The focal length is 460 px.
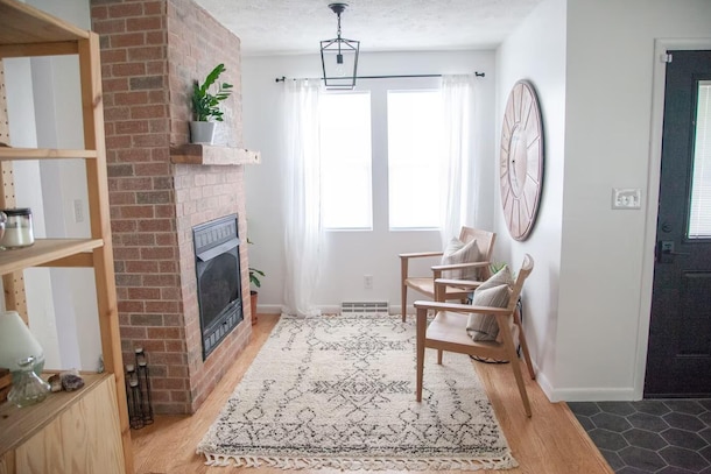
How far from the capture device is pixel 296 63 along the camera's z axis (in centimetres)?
417

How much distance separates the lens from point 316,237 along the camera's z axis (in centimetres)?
428

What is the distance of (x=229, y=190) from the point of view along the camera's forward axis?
3316 millimetres

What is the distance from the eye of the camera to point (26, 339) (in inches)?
53.7

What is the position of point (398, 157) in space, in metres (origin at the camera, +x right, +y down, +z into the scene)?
(0.40, -0.74, 4.31)

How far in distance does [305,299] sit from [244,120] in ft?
5.84

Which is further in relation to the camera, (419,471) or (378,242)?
(378,242)

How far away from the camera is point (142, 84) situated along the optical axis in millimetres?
2423

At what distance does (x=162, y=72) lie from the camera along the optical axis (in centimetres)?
241

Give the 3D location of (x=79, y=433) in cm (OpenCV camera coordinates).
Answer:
(-78, 56, 129)

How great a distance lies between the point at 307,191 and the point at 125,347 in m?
2.09

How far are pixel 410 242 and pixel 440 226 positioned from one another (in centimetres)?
31

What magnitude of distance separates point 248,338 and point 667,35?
3425mm

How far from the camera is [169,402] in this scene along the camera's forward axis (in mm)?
2653

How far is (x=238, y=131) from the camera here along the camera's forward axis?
11.6ft

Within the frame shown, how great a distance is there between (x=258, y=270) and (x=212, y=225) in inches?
56.9

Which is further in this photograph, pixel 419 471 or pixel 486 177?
pixel 486 177

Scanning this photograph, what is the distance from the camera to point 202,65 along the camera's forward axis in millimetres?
2855

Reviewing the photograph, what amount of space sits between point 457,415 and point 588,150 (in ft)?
5.39

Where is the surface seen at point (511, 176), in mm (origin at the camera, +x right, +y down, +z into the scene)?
(1209, -470, 3576)

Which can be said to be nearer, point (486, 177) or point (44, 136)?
point (44, 136)

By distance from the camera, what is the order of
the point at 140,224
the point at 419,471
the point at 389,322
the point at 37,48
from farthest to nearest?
the point at 389,322, the point at 140,224, the point at 419,471, the point at 37,48

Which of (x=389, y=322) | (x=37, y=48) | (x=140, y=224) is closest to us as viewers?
(x=37, y=48)
